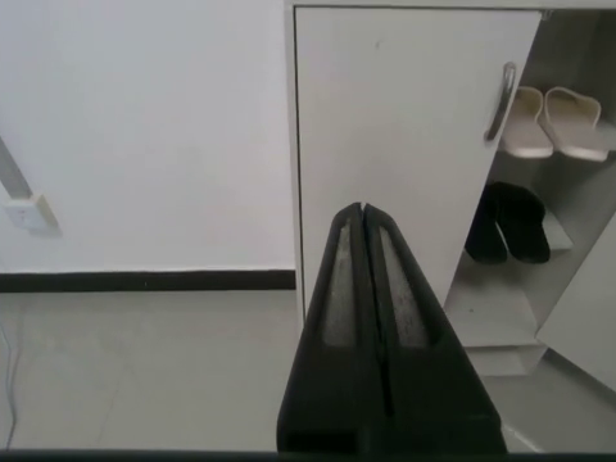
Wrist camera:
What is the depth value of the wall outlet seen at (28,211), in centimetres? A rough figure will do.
81
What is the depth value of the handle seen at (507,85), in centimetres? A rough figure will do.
42
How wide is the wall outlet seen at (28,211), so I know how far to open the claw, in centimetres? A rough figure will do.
7
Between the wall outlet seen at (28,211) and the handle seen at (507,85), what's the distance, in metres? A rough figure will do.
0.86
